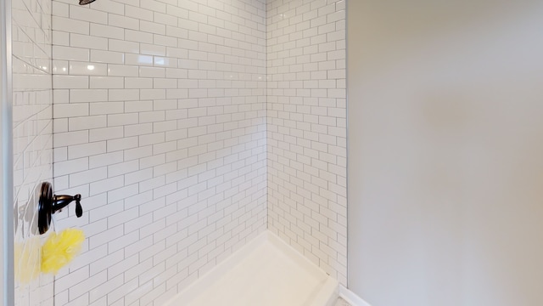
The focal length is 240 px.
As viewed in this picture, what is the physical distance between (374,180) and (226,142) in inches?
42.6

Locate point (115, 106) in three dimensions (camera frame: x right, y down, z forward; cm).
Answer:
(-80, -24, 124)

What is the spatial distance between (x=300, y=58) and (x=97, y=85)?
1.32 meters

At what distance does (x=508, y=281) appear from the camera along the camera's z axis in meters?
1.01

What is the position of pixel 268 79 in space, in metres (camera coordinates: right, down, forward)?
(-0.03, -0.65, 2.13)

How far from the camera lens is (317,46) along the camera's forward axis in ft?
5.56

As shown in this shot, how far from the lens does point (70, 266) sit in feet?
3.73

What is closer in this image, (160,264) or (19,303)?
(19,303)

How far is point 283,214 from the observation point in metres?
2.12

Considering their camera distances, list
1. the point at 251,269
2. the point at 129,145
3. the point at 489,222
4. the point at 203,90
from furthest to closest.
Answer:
1. the point at 251,269
2. the point at 203,90
3. the point at 129,145
4. the point at 489,222

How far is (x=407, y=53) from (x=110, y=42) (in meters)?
1.50

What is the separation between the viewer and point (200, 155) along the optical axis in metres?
1.68

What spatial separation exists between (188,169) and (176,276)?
71 centimetres

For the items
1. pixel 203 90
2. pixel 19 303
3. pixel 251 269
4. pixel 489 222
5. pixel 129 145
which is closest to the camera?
pixel 19 303

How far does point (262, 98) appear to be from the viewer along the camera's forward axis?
2.12m

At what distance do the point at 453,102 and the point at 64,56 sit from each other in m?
1.76

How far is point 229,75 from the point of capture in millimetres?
1817

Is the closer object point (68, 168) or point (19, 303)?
point (19, 303)

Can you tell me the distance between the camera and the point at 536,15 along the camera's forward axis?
2.87 feet

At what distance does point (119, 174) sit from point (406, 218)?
1.58 m

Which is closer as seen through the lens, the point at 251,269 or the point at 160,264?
the point at 160,264

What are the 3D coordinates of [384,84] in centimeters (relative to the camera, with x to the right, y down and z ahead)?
(64, -38, 135)

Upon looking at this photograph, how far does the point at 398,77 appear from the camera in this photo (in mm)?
1284
